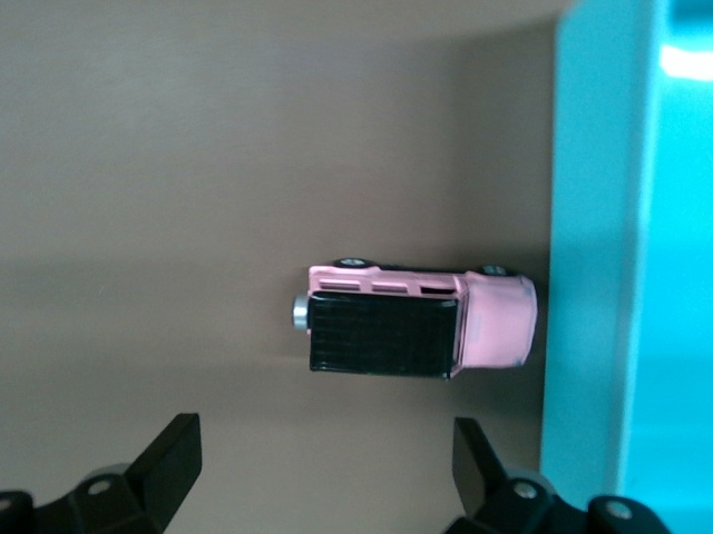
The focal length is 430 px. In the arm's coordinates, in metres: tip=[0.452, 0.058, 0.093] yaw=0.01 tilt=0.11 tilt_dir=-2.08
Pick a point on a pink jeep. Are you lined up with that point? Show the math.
Pink jeep: at (374, 319)
Going straight down, the gripper lands at: (340, 373)
Offset right in the image ≈ 0.016 m
Offset up in the image ≈ 0.028 m
Image right, in the arm's axes = (cos(yaw), sin(yaw)) = (cos(0.01), sin(0.01)) = (1.000, 0.010)
Image up, in the arm's axes = (-sin(yaw), cos(yaw)) = (-0.010, 1.000)
Move = offset right · image right + offset up · image up = 0.016 · (1.000, 0.010) + 0.028 · (-0.010, 1.000) = (0.016, 0.028) m
Goal = tip + move = (0.452, 0.058) + (0.016, 0.028) = (0.468, 0.086) m
Distance to move = √(0.016² + 0.028²) = 0.032 m
Lined up (within 0.02 m)? 0.032 ≥ 0.02, so no
